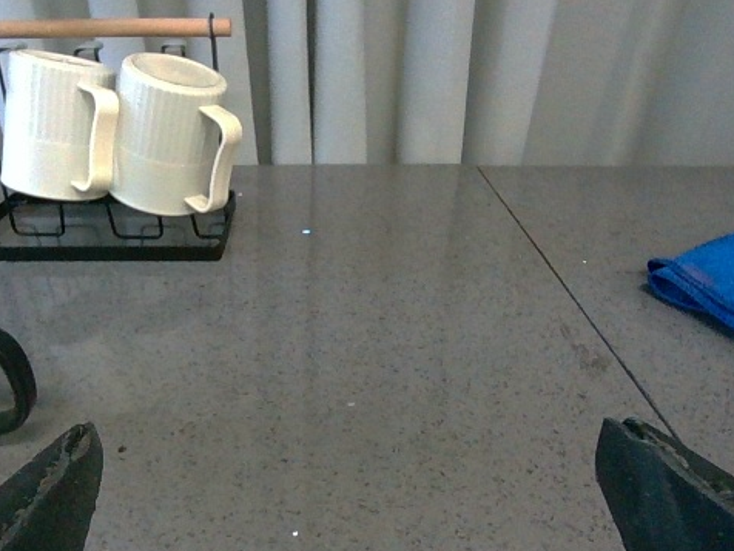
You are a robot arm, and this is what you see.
Q1. Give the distance from the end effector fingertips to the blue cloth near x=720, y=278. No need to be exact.
A1. Roughly 41cm

